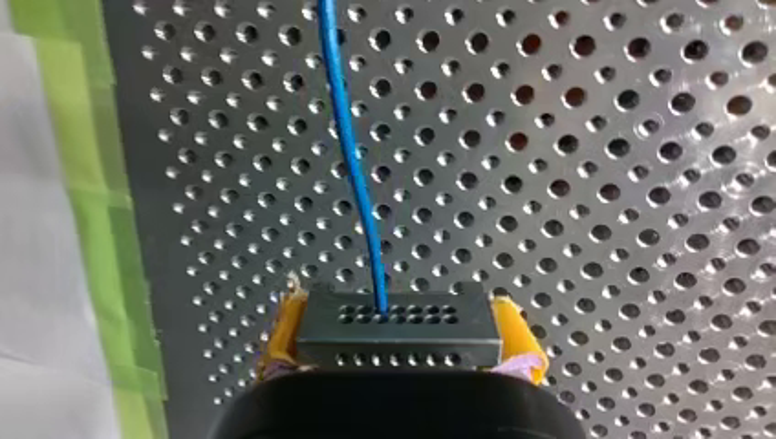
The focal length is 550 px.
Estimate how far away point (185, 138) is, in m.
0.273
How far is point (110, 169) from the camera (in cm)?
29.3
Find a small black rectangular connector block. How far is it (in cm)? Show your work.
Position in the image: (434, 331)
Endpoints: (301, 326), (495, 326)
Size in pixels = 495 - 301 = 194 px
Physical size ~ 3.9 cm
Depth = focal length * physical size / size in pixels = 550 * 3.9 / 194 = 11.1 cm
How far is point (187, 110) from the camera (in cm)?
26.6
